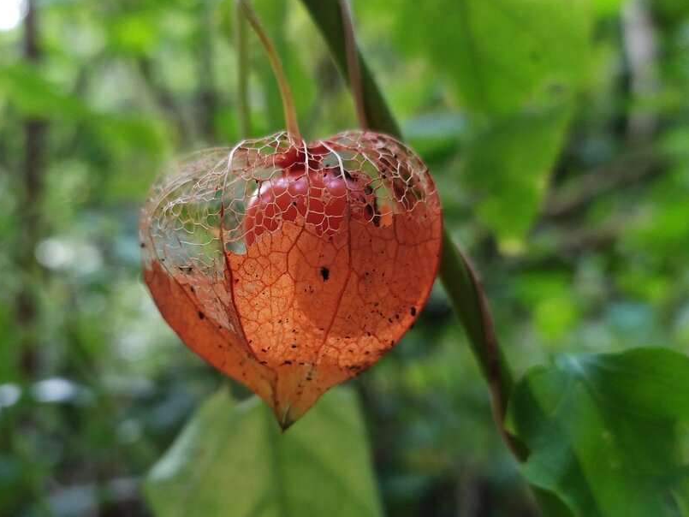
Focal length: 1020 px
Width-wise, the orange lantern husk comes in at 3.9 centimetres.
The estimate for the length of the red berry is 1.7 centimetres.
